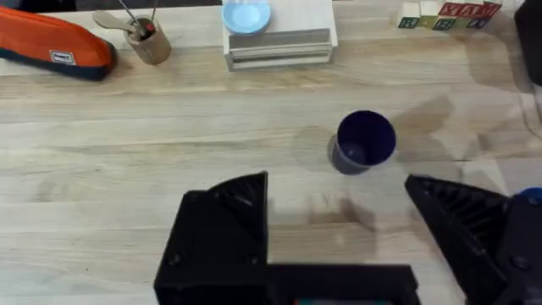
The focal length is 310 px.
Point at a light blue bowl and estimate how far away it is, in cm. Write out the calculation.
Position in the image: (246, 16)
Endpoints: (222, 17), (270, 17)
Size in the image = 270 − 222 = 48 px
True size ≈ 7.7 cm
Distance = focal length × true size / size in the image = 310 × 7.7 / 48 = 49.7 cm
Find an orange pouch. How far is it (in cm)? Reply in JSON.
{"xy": [46, 42], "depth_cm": 49.4}
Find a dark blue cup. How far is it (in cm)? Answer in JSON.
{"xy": [366, 139], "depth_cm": 46.8}
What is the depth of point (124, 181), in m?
0.498
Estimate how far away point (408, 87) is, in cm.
52.7
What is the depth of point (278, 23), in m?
0.507
